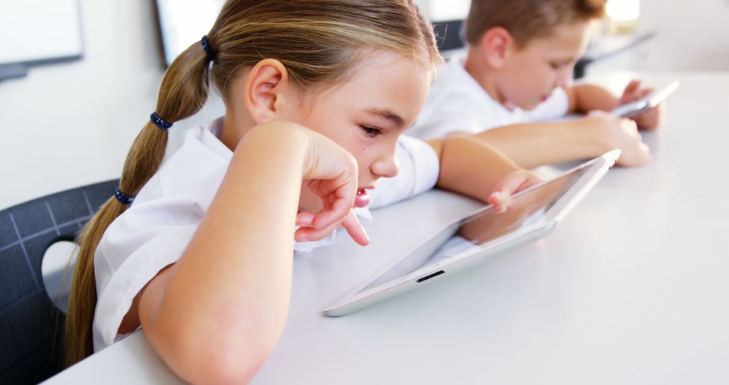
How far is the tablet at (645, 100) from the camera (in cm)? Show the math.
Edges: (612, 115), (679, 83)
Physical size ~ 13.9 cm
Size in the image = sqrt((679 - 612)**2 + (115 - 83)**2) = 74 px
Focal length ~ 620 px
Distance from the camera = focal length * physical size / size in the image = 620 * 13.9 / 74 = 116.5 cm
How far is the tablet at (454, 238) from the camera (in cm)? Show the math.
Edges: (329, 305), (593, 186)
Physical size ~ 27.4 cm
Size in the image = sqrt((593 - 329)**2 + (305 - 186)**2) = 290 px
Distance from the camera = focal length * physical size / size in the image = 620 * 27.4 / 290 = 58.6 cm
